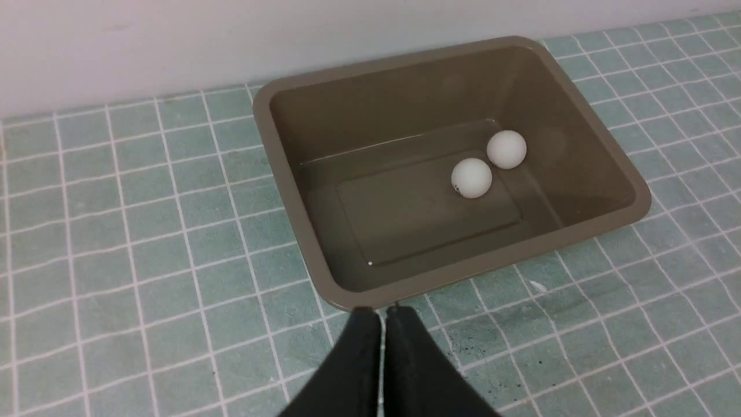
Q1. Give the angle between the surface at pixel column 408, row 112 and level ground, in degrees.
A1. 85

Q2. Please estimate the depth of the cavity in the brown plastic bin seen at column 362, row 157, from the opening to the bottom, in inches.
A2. 4.0

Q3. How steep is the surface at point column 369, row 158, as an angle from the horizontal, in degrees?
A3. 2

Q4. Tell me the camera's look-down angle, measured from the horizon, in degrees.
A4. 56

